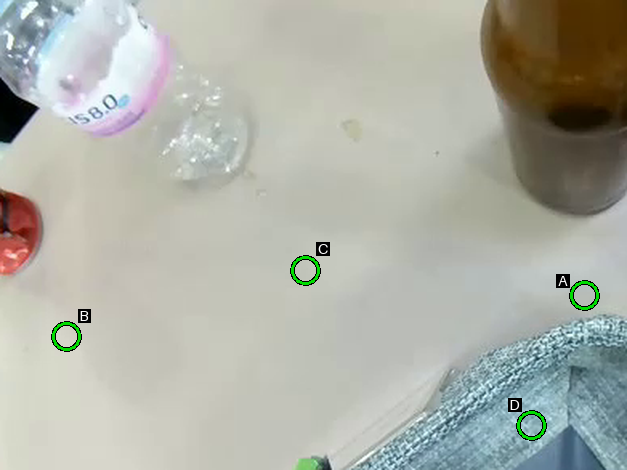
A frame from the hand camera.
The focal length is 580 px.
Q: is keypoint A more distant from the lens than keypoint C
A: no
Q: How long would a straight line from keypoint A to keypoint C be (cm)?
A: 13
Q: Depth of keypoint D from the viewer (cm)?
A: 21
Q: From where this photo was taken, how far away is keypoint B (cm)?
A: 33
